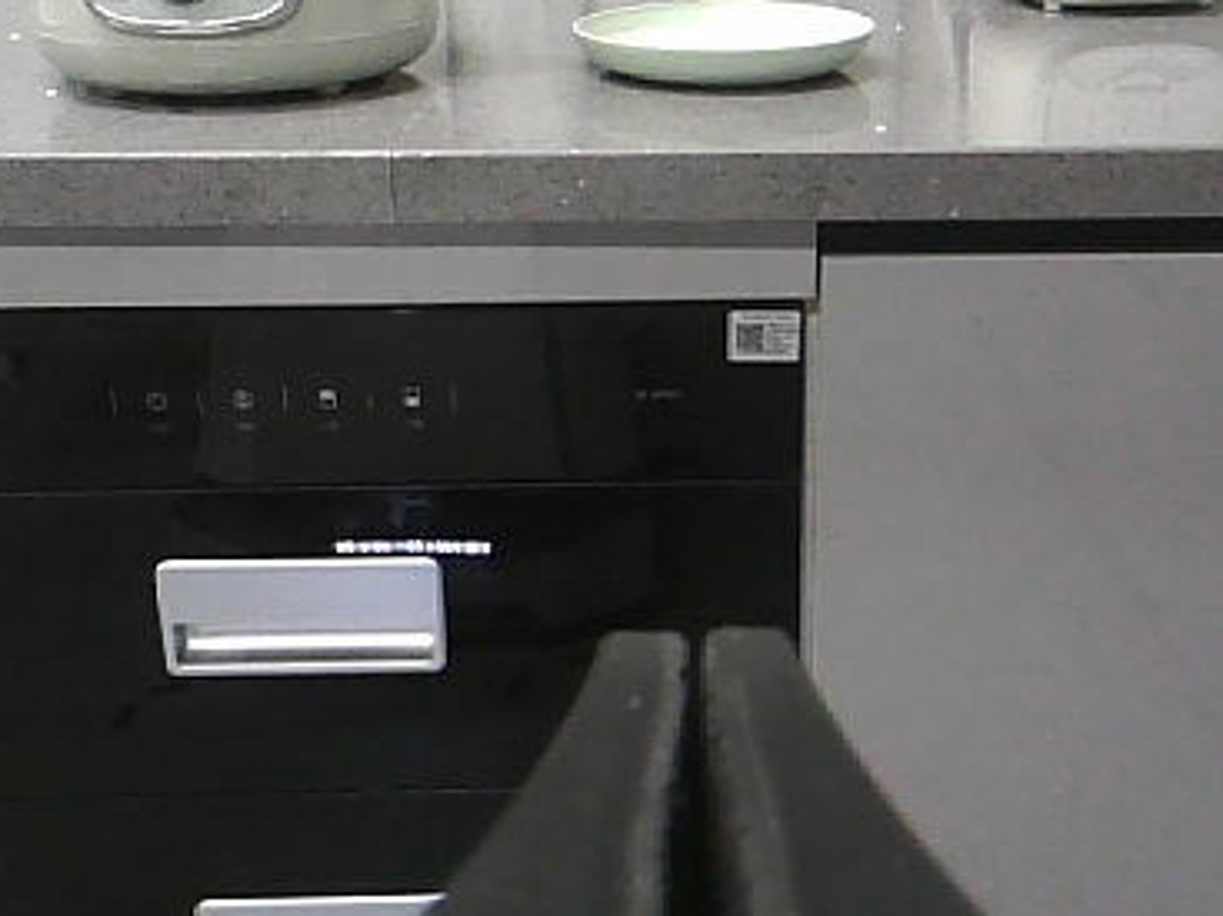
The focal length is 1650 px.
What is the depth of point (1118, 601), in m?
0.979
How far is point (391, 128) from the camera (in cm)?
93.3
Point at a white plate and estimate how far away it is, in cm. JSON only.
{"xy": [778, 58], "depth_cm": 100.3}
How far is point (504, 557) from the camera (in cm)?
97.2
